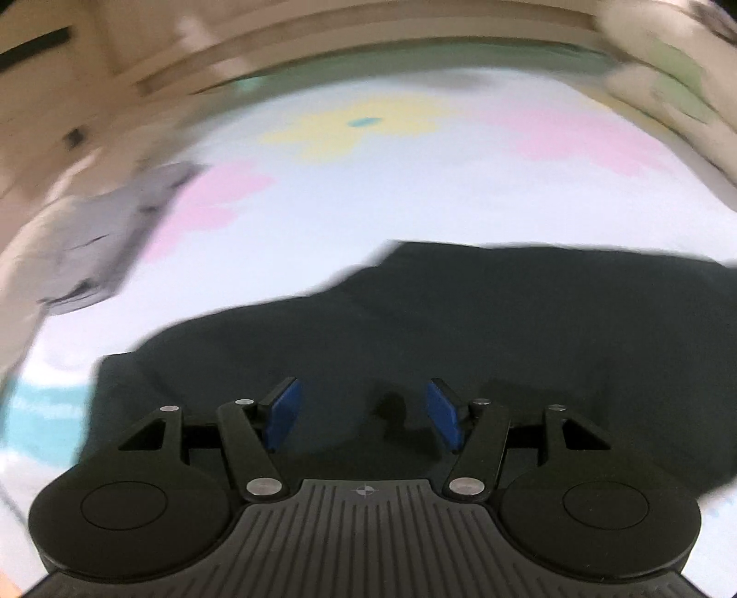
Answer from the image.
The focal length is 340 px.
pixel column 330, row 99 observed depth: 23.6 in
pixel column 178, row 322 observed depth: 11.1 in
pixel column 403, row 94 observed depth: 21.9 in
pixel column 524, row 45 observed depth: 29.5 in
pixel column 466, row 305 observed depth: 8.9 in
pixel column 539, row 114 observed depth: 17.5 in
